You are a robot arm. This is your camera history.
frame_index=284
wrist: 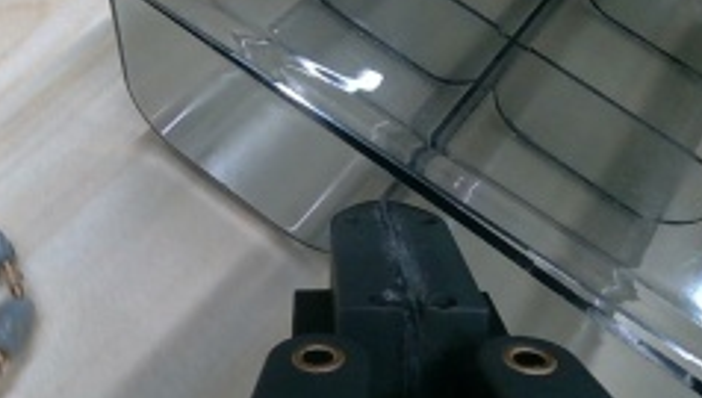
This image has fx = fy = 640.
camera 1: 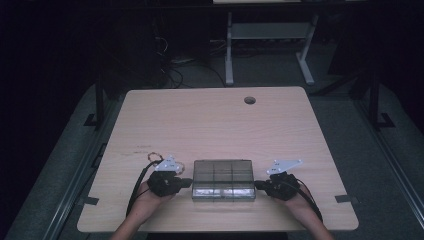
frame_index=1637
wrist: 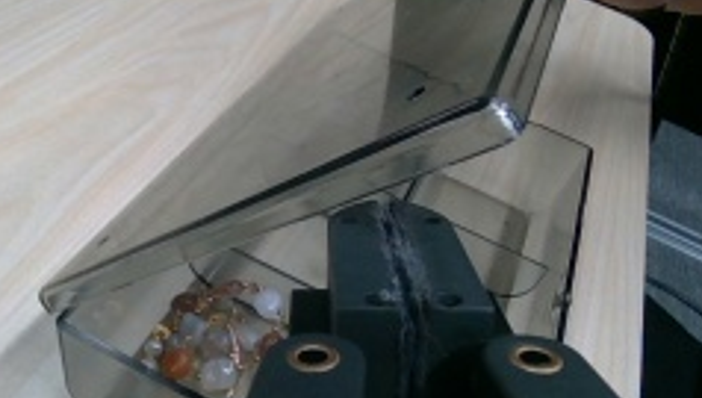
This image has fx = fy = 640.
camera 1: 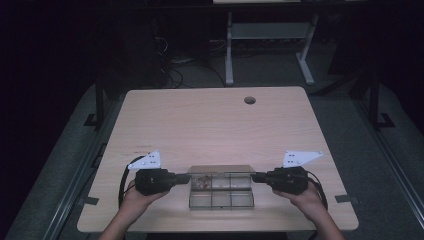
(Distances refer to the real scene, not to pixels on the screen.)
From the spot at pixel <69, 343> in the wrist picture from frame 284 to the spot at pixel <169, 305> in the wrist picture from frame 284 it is 20 mm.
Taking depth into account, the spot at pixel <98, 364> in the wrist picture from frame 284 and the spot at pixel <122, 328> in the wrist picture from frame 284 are 8 mm apart.
